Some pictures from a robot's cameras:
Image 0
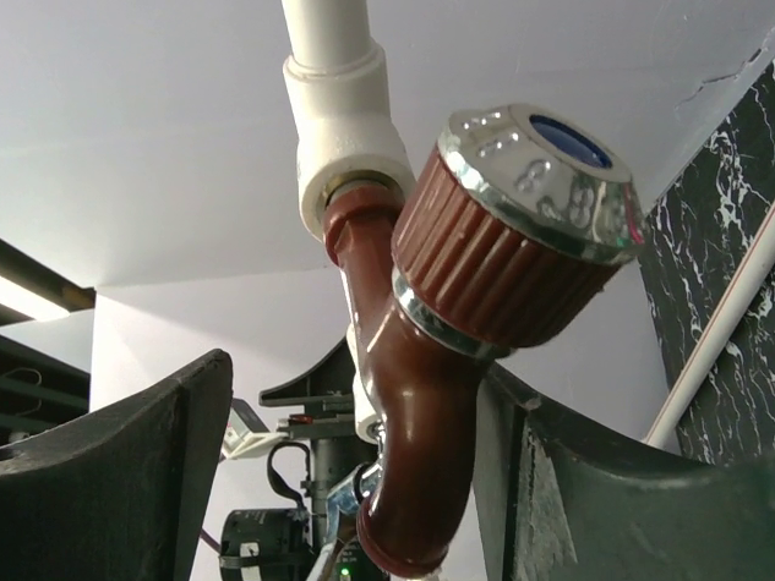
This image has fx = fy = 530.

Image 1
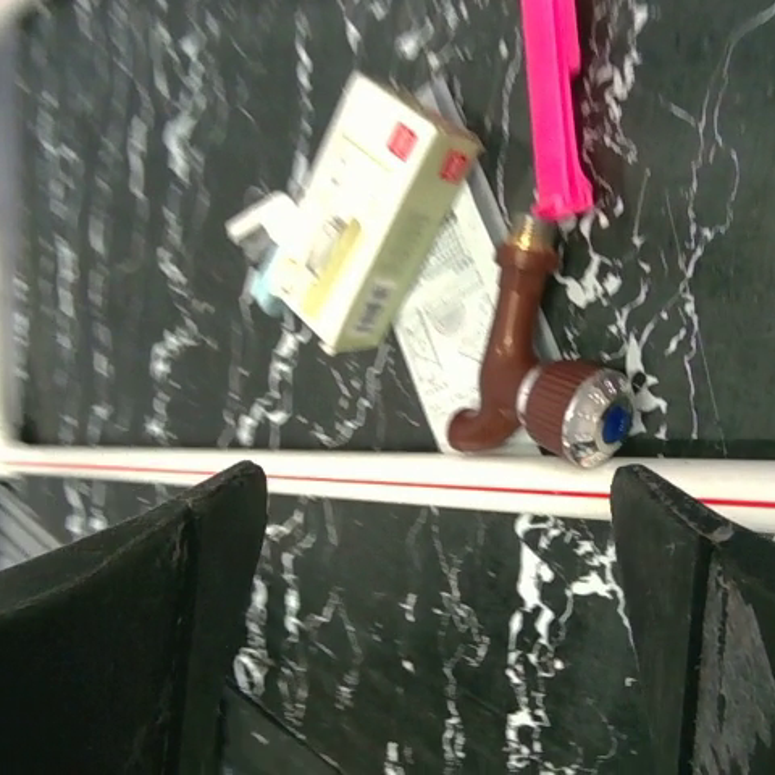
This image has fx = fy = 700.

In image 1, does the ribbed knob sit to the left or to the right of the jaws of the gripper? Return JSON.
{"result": "right"}

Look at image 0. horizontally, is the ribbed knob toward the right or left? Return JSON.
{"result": "right"}

